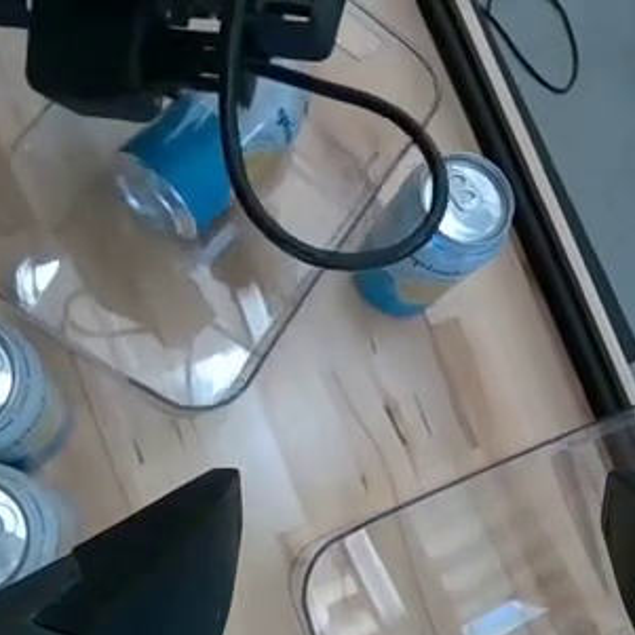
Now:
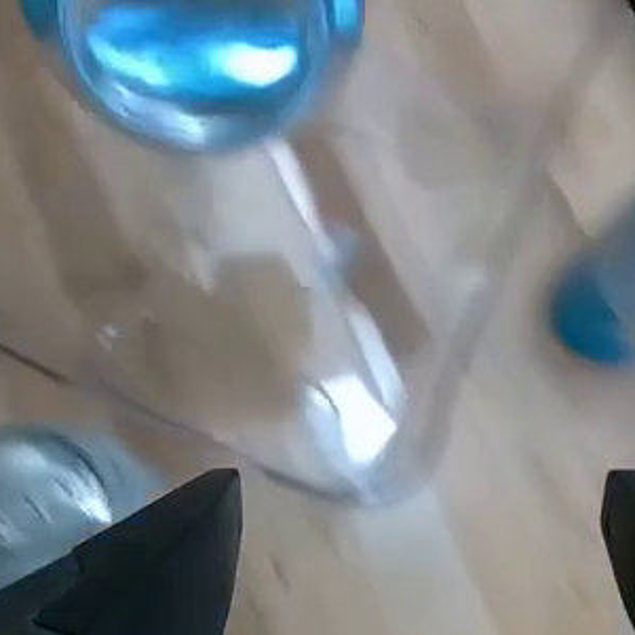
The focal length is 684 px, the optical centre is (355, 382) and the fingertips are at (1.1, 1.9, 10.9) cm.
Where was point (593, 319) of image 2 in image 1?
[381, 282]
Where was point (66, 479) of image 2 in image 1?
out of view
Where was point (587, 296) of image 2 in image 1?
[374, 266]
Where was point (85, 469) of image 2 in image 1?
[0, 349]
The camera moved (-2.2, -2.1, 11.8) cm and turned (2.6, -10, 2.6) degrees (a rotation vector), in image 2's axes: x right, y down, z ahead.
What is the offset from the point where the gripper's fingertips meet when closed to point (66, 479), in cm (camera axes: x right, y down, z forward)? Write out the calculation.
In image 1: out of view, so can't triangulate
Depth by eye ≈ 20.2 cm
Right of the camera = (x - centre x) · depth / focal length = (66 - 355) · 20.2 / 684 = -8.5 cm
Down from the camera = (y - centre y) · depth / focal length = (479 - 382) · 20.2 / 684 = 2.9 cm
Offset = (right, down, depth) - fingertips = (-8.5, 2.9, 20.2) - (1.1, 1.9, 10.9) = (-9.6, 1.0, 9.3) cm
Would the fingertips close on that exact spot? no
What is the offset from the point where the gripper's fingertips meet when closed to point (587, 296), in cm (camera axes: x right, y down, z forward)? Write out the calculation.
In image 1: (374, 266)
Lens distortion: small
Corrected for the turn = (374, 266) rotated by (-2.6, 10, -2.6) degrees = (490, 292)
Disparity in x = 490 - 587 = -97 px
Pixels from centre = 490 - 355 = 135 px
Depth = (focal length · move right - pixels from centre · move ahead) / disparity = (684 · (-2.2) - 135 · 11.8) / (-97) = (-1504.8 - 1593) / (-97) = -3097.8 / (-97) = 31.9 cm
Right of the camera = (x - centre x) · depth / focal length = (587 - 355) · 31.9 / 684 = 10.8 cm
Down from the camera = (y - centre y) · depth / focal length = (296 - 382) · 31.9 / 684 = -4.0 cm
Offset = (right, down, depth) - fingertips = (10.8, -4.0, 31.9) - (1.1, 1.9, 10.9) = (9.7, -5.9, 21.0) cm
Would the fingertips close on that exact spot? no
